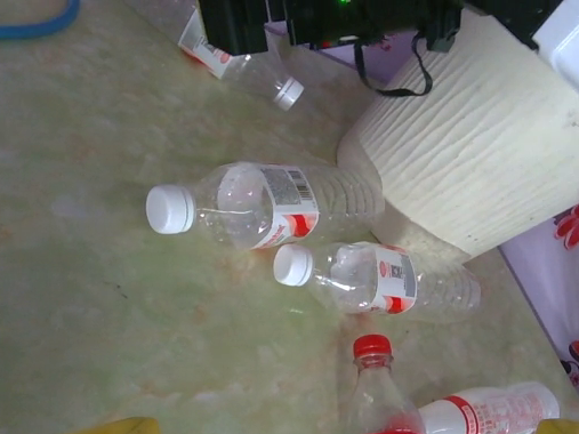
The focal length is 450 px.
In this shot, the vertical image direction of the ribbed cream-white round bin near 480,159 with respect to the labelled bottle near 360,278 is up.
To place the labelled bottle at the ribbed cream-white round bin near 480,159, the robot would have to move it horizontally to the right in the image.
